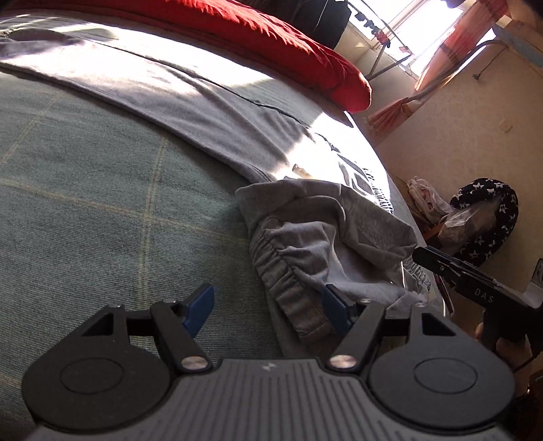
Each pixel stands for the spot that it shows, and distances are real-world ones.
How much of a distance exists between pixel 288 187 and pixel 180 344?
192 mm

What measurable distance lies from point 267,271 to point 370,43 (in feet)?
9.87

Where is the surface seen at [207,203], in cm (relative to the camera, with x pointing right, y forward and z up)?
(-5.9, 24.0, 2.6)

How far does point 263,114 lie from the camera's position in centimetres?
42.7

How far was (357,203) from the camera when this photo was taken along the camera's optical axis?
0.908 feet

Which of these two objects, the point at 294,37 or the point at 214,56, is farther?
the point at 294,37

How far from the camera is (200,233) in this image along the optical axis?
0.700 feet

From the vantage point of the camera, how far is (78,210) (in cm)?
15.3

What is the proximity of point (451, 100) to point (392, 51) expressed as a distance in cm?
95.7

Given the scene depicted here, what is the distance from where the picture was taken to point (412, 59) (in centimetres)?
167.9

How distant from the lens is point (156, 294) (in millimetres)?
161

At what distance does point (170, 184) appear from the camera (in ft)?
0.74

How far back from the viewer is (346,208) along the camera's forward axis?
27.6 centimetres

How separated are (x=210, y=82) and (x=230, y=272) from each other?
364 mm

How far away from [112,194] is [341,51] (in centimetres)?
287.7

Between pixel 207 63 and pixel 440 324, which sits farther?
pixel 207 63

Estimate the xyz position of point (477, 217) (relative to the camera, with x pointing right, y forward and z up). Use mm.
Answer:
(949, 861, 54)

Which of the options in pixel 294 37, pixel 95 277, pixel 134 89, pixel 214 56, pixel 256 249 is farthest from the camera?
pixel 294 37

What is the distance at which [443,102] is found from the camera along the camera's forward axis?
1.42 meters

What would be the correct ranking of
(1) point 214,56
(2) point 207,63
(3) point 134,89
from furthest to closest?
(1) point 214,56 → (2) point 207,63 → (3) point 134,89

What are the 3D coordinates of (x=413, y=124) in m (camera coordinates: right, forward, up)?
(1.147, 1.646, 0.836)

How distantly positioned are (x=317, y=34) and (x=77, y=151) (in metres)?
1.84

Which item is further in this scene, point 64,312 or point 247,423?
point 64,312
